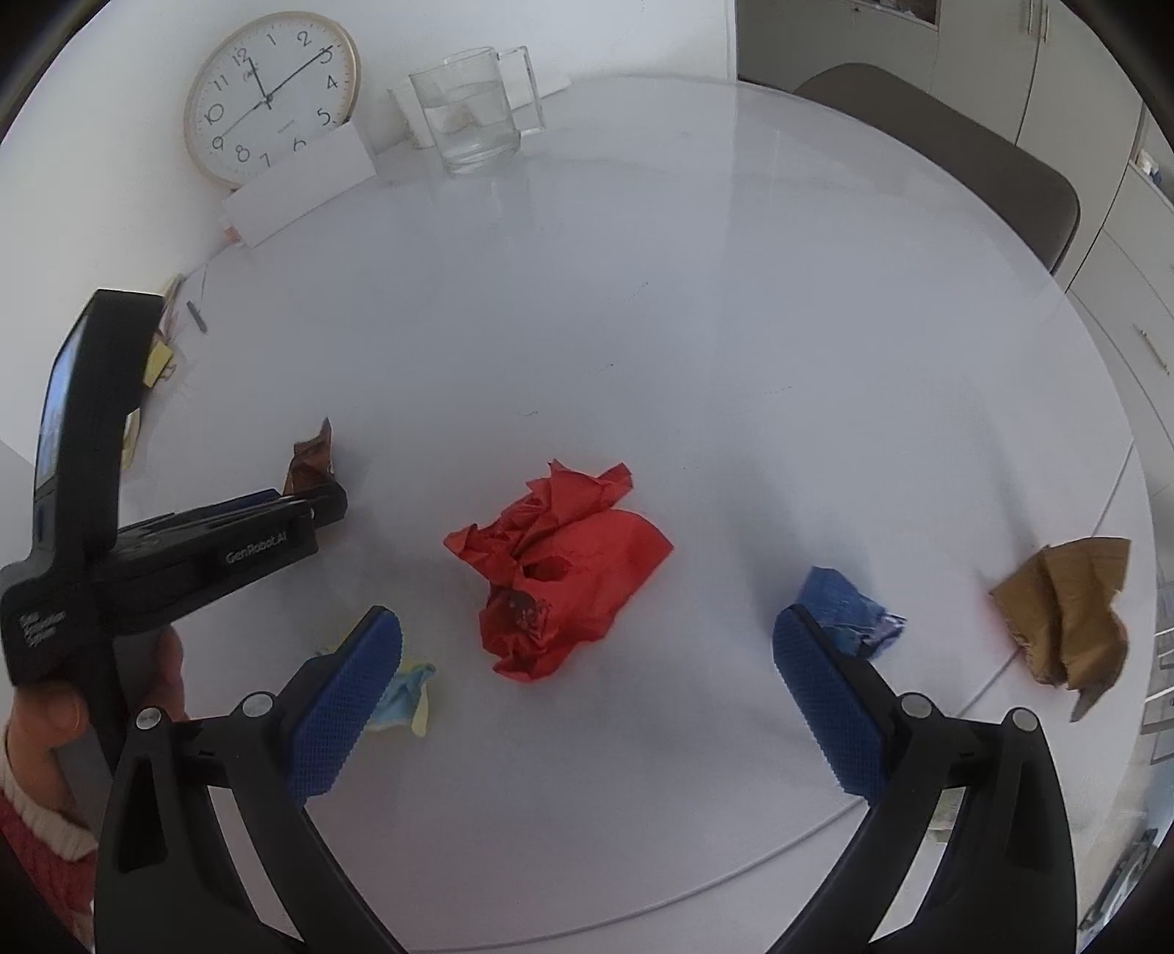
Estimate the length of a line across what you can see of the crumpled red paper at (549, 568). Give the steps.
Real size ≈ 6.6 cm
Opposite edges: (479, 618), (631, 511)
Size in the image = √((631 − 479)² + (618 − 511)²) = 186 px
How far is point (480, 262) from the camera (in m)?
0.277
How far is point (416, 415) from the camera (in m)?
0.226
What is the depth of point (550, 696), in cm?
15.9
